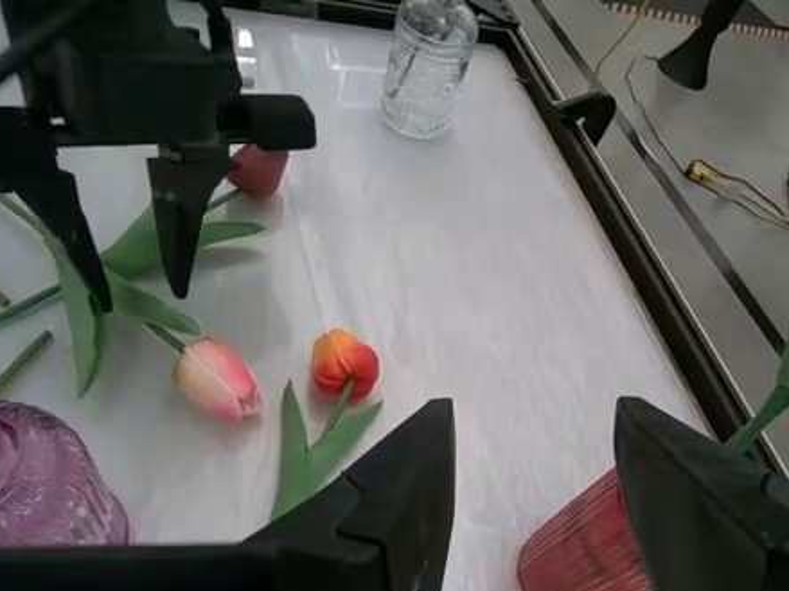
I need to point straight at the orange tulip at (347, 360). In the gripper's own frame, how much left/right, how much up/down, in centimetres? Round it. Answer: Left: 8 cm, down: 7 cm
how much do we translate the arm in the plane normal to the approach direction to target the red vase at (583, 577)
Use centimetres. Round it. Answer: Right: 3 cm, down: 14 cm
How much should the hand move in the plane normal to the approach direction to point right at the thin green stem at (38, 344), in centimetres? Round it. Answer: Left: 24 cm, down: 6 cm
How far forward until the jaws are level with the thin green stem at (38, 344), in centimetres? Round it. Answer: 18 cm
